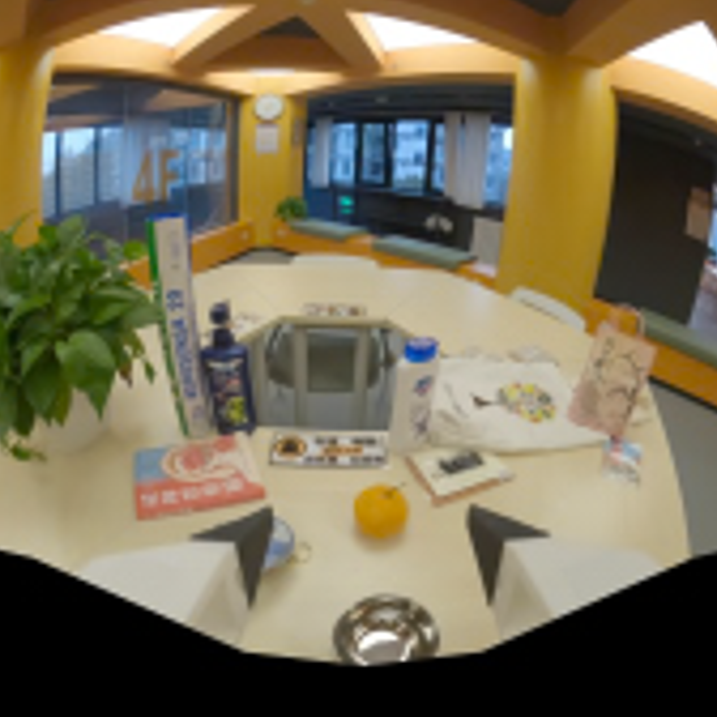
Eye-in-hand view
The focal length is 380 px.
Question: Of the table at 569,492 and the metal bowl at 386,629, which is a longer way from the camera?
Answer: The table

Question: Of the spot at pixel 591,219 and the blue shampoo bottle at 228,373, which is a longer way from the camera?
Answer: The spot at pixel 591,219

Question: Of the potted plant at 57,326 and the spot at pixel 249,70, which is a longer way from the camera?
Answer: The spot at pixel 249,70

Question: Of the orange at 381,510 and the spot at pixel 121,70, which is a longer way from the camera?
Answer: The spot at pixel 121,70

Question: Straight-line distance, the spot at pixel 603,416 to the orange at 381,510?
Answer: ~0.52 meters

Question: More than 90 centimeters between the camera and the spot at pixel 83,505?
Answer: No

